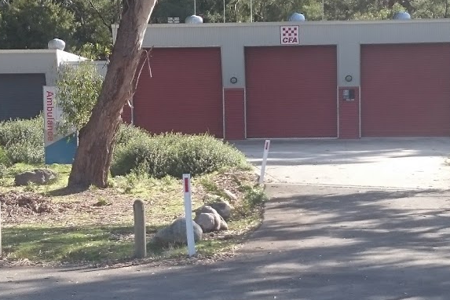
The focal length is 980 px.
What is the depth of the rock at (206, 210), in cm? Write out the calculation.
Endpoints: (194, 211), (216, 210)
True span: about 35.4 cm
Span in the image = sqrt((216 - 194)^2 + (211 - 210)^2) = 22 px
Depth = focal length * true span / span in the image = 980 * 35.4 / 22 = 1576.9 cm
